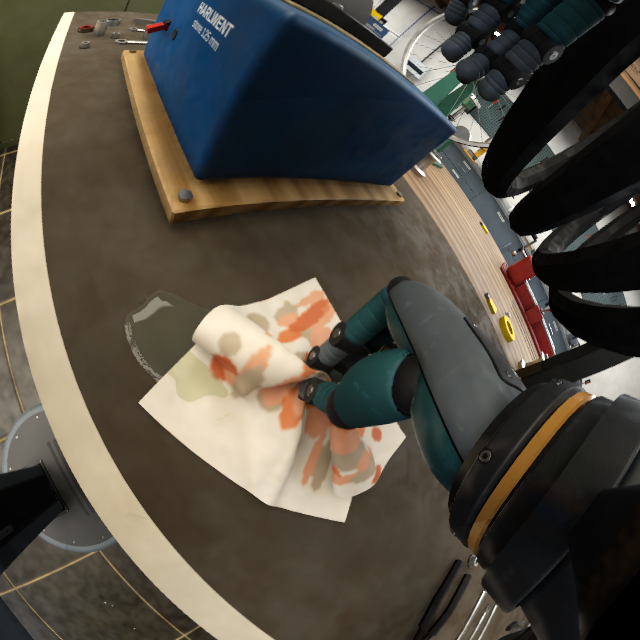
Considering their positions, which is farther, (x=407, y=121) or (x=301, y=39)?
(x=407, y=121)

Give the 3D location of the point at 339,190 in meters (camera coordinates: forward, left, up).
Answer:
(0.365, -0.027, 0.180)

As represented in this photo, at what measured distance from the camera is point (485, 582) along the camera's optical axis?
38 mm

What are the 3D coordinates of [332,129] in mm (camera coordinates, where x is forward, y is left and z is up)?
(247, -13, 196)

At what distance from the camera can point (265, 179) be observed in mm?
284

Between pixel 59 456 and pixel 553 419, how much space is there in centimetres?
92.9

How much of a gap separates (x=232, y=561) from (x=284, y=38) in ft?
1.17

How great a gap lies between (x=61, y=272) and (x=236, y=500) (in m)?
0.21

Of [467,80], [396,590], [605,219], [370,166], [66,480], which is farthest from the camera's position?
[605,219]

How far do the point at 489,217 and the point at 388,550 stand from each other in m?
3.60

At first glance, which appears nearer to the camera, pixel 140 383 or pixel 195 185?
pixel 140 383

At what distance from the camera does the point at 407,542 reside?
0.23m

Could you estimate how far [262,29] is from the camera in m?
0.12

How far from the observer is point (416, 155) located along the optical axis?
392 mm

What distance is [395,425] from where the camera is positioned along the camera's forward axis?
28.1cm

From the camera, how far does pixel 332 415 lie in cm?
12.8

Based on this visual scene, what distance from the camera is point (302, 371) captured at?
175 millimetres

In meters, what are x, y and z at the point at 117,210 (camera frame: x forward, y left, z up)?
(0.187, 0.173, 0.094)

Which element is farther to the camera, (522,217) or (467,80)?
(522,217)

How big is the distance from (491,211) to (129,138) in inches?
141.98

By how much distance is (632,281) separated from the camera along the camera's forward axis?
0.11m

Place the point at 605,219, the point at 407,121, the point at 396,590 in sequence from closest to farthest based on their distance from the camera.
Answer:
the point at 396,590 → the point at 407,121 → the point at 605,219

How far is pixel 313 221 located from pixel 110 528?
357 mm
